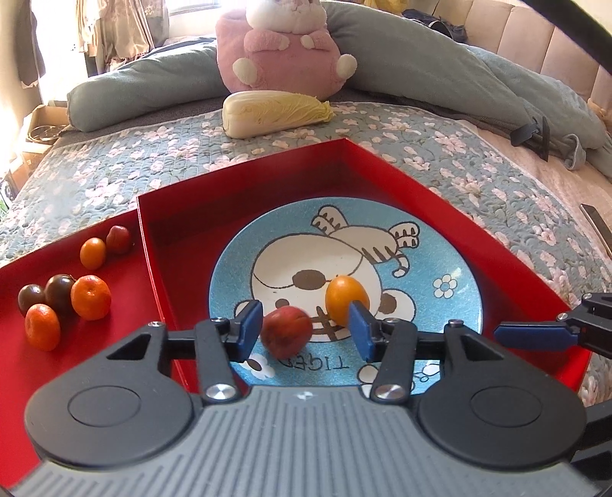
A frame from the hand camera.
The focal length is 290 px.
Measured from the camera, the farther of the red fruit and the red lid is the red lid.
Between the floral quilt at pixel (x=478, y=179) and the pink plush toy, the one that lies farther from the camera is the pink plush toy.
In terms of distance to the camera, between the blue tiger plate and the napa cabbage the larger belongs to the napa cabbage.
